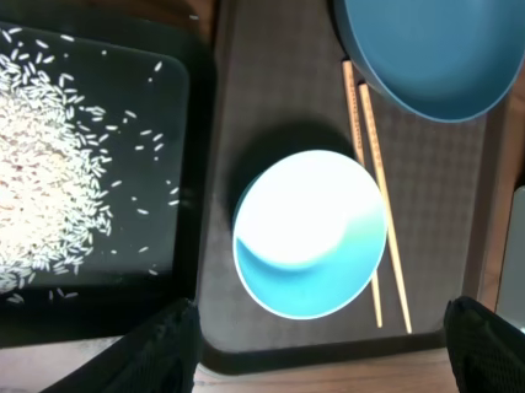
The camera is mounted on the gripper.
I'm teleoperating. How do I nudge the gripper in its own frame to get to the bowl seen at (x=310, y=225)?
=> It's 7 millimetres left, 107 millimetres down and 206 millimetres forward.
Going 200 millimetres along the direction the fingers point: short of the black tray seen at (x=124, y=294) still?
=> No
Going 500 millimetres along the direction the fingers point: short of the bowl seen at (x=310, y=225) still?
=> No
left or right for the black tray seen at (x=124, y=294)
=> Pretty sure it's left.
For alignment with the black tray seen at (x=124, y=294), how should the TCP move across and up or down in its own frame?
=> It's 132 millimetres left and 118 millimetres down.
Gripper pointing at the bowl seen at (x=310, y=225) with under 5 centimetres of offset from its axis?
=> No
